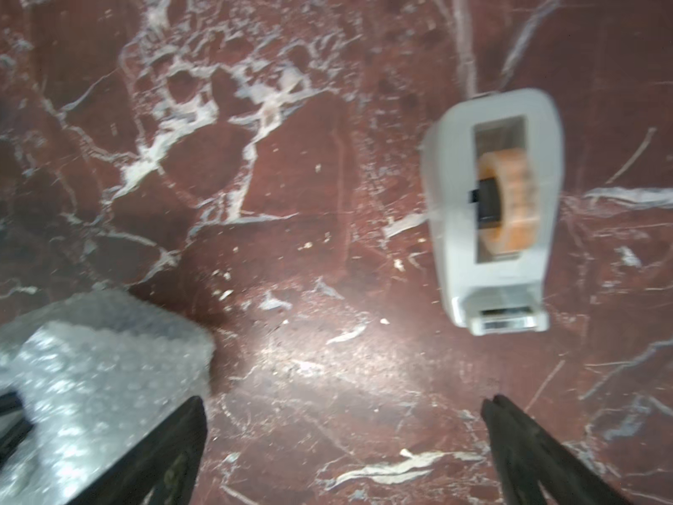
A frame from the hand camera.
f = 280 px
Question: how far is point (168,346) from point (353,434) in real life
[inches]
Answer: 5.9 inches

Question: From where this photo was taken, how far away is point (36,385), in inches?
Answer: 5.9 inches

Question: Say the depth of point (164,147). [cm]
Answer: 21.5 centimetres

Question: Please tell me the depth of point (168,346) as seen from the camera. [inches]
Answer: 7.4 inches

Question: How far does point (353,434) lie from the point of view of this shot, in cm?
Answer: 22.6 centimetres

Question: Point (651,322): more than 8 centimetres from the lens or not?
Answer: yes

